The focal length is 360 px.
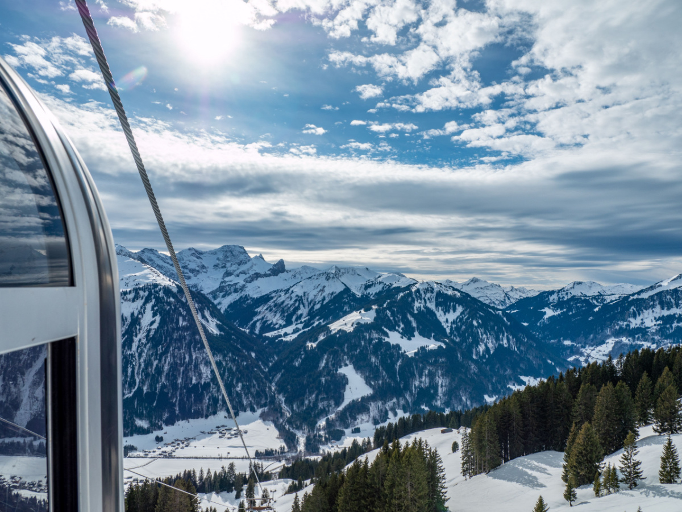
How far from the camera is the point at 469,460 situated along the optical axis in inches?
2530

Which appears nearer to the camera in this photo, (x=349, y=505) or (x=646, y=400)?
(x=349, y=505)

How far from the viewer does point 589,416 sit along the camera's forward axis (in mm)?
59594

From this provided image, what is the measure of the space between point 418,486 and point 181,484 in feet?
128

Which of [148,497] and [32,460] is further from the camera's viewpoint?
[148,497]

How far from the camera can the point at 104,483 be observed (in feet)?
9.55

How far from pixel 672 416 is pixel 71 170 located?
7357cm

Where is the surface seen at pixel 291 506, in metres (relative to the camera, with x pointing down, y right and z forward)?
(54.06, -10.76, 78.69)

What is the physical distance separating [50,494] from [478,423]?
235 ft

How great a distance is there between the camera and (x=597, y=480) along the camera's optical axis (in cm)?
4047

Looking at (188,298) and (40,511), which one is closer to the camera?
(40,511)

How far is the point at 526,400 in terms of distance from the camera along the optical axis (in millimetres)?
66688

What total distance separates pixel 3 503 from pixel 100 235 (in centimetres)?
198

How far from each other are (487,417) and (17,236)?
237 ft

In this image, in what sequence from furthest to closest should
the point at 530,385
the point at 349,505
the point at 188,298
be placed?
the point at 530,385 > the point at 349,505 > the point at 188,298

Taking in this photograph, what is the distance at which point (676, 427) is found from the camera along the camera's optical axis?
52.1 meters

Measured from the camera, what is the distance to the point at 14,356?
91.7 inches

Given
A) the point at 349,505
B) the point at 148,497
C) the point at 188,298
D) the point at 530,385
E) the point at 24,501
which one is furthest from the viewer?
the point at 530,385

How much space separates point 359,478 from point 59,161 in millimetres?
49514

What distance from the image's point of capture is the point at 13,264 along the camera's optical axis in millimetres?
2385

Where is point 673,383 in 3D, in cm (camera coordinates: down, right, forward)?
(2035, 5322, 5825)

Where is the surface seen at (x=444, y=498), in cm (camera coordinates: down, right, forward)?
(3315, 1418, 4972)

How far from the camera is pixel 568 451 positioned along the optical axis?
52500 mm
